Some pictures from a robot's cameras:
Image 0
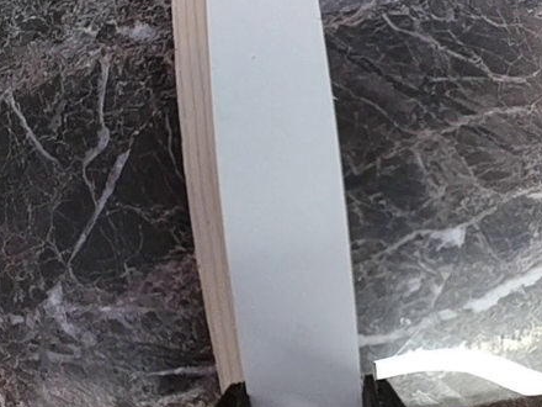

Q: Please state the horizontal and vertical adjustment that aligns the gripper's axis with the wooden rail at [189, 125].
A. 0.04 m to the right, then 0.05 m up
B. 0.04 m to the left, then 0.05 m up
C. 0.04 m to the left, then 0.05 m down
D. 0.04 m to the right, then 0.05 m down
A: B.
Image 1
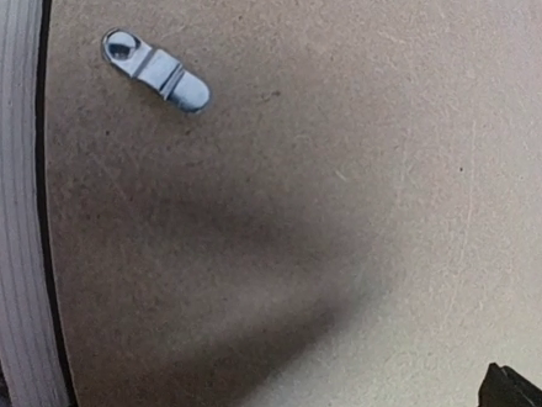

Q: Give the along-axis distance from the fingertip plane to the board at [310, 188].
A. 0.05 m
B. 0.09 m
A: A.
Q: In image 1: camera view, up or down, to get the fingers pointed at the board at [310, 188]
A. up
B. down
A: A.
